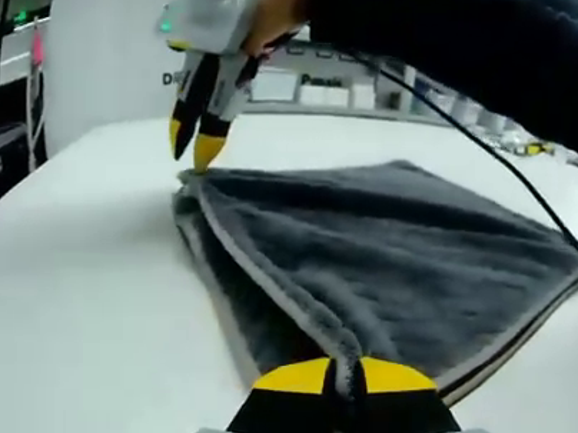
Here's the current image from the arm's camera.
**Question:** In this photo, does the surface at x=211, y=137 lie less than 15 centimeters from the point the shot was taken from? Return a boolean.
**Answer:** false

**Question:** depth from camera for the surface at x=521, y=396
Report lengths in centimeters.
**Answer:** Close to 10.3 centimeters.

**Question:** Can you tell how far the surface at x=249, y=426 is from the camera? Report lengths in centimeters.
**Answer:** Close to 6.8 centimeters.

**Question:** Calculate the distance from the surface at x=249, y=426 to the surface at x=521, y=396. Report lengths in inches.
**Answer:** About 5.5 inches apart.

